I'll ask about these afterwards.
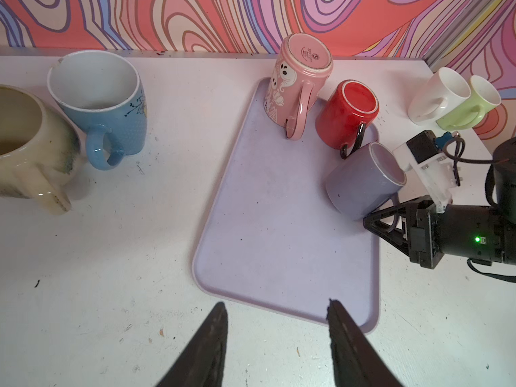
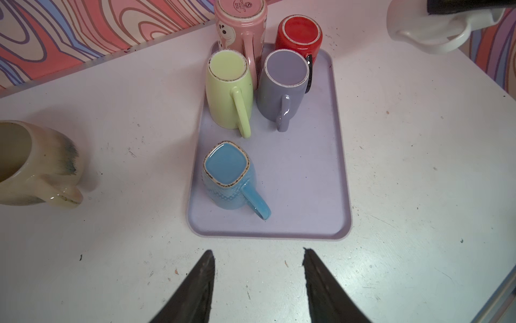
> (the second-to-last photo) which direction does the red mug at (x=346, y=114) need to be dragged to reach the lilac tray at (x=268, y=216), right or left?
Left
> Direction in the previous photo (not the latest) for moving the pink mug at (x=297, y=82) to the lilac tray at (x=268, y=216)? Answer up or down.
Down
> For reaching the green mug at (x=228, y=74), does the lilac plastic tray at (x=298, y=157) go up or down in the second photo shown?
Up
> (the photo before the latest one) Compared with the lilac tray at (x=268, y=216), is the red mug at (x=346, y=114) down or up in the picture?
Up
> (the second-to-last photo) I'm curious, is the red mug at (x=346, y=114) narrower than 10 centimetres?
Yes
